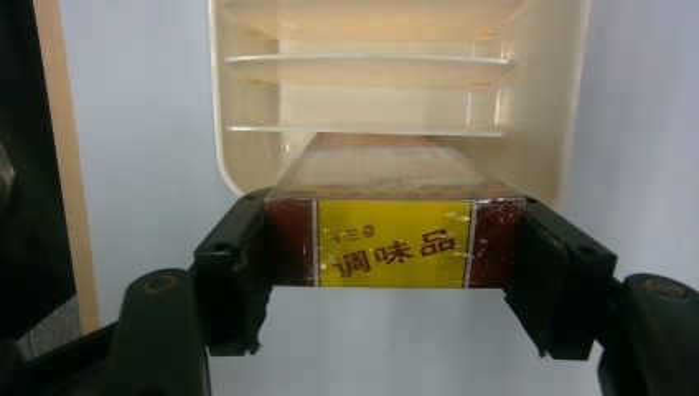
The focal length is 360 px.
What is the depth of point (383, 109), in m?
0.214
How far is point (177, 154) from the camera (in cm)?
22.9
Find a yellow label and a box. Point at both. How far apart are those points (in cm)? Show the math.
Yellow label: at (391, 243), depth ≈ 8.3 cm
Box: at (391, 216), depth ≈ 8.1 cm
Difference across the image ≈ 0.6 cm
Depth difference = 8.3 − 8.1 = 0.2 cm
Distance = √(difference across the image² + depth difference²) = √(0.6² + 0.2²) = 0.6 cm
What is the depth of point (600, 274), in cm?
6.7
